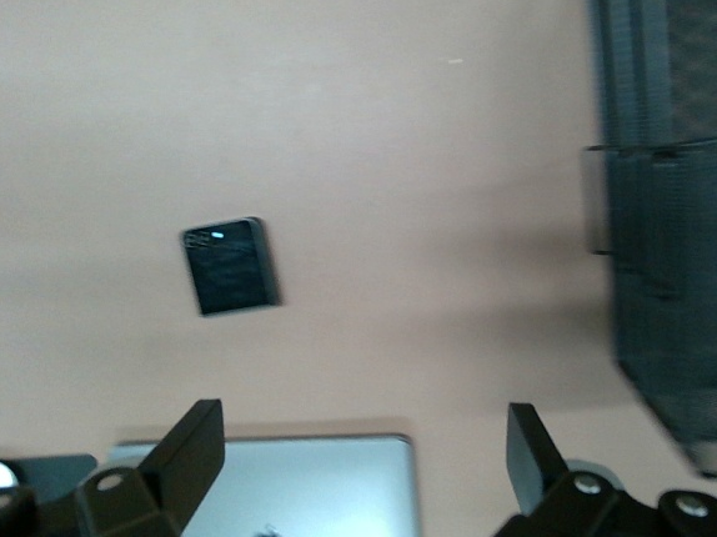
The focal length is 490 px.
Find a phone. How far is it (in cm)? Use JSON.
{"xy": [230, 261], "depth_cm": 43.9}
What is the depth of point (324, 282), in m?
0.44
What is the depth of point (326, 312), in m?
0.44
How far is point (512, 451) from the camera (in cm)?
14.3
